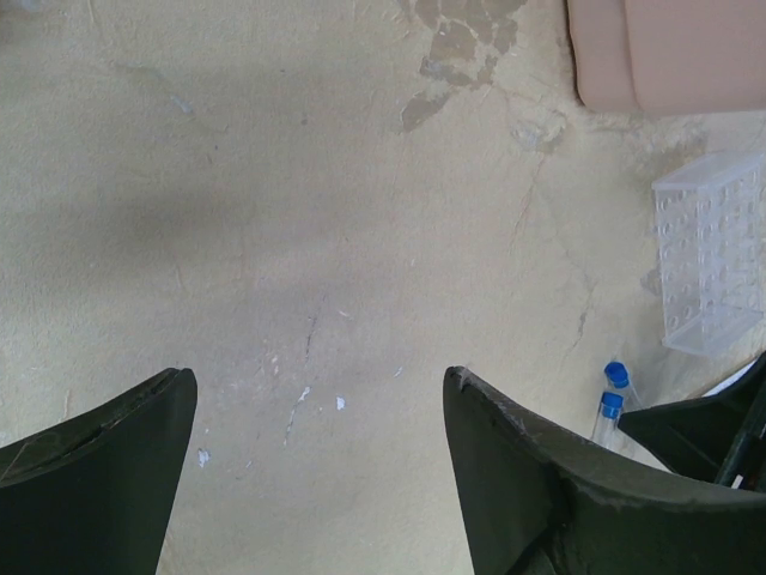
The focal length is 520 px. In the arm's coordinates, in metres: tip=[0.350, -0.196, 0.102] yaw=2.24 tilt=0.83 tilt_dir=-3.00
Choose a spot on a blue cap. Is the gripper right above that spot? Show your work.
Blue cap: at (609, 398)
Where the gripper would land: (227, 325)
Offset right in the picture ≈ 0.276 m
Offset up in the picture ≈ -0.080 m
Picture right, in the arm's axes = (cos(yaw), sin(yaw)) = (cos(2.24), sin(2.24)) = (-0.620, 0.784)
Picture up, in the arm's axes = (-sin(yaw), cos(yaw)) = (-0.784, -0.620)
Move = offset right * picture right + offset up * picture up = 0.276 * (-0.620, 0.784) + (-0.080) * (-0.784, -0.620) = (-0.108, 0.266) m
Goal = tip + move = (0.350, -0.196) + (-0.108, 0.266) = (0.242, 0.070) m
Distance to move = sqrt((-0.108)^2 + 0.266^2) = 0.287 m
Lined up (within 0.02 m)? 0.287 >= 0.02, so no
